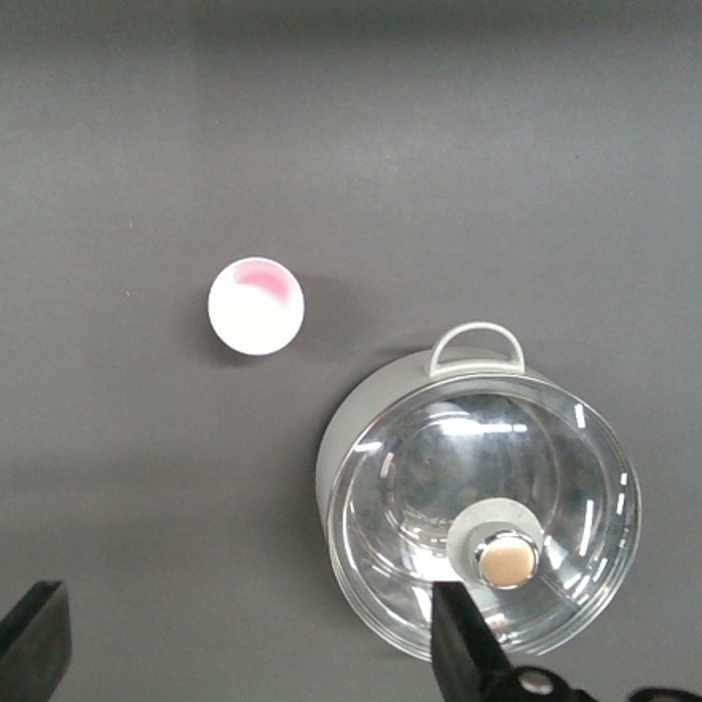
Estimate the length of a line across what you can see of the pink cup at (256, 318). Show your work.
Actual size ≈ 8.4 cm
Opposite edges: (256, 257), (256, 356)
Apparent size = 356 − 257 = 99 px
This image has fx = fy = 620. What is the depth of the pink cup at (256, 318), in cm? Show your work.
Distance = focal length × actual size ÷ apparent size = 620 × 8.4 ÷ 99 = 52.6 cm
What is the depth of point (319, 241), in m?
0.56
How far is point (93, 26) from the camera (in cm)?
53.1
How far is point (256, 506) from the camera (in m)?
0.61
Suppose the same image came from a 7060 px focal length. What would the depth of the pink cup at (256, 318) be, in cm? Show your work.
Distance = focal length × actual size ÷ apparent size = 7060 × 8.4 ÷ 99 = 599.0 cm
